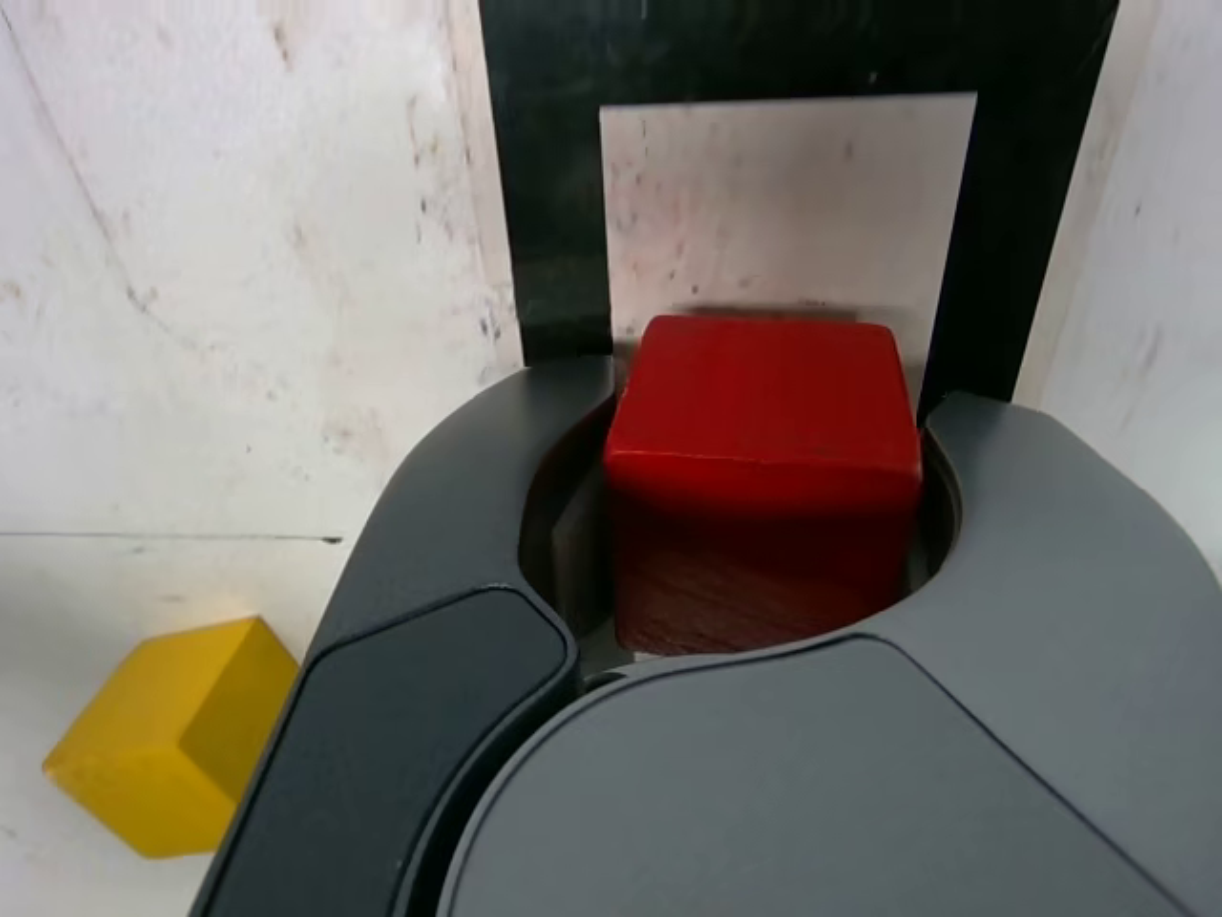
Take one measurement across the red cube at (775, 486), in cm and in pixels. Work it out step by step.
Actual size ≈ 3.9 cm
Opposite edges: (610, 486), (919, 486)
Size in pixels = 919 − 610 = 309 px
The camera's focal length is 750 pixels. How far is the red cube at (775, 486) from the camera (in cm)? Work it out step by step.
Depth = focal length × actual size ÷ size in pixels = 750 × 3.9 ÷ 309 = 9.5 cm
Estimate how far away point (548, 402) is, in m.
0.11
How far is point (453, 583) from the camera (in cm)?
7.8
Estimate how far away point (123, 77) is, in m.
0.12
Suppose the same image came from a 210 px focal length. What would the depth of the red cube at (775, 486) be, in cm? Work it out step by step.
Depth = focal length × actual size ÷ size in pixels = 210 × 3.9 ÷ 309 = 2.7 cm
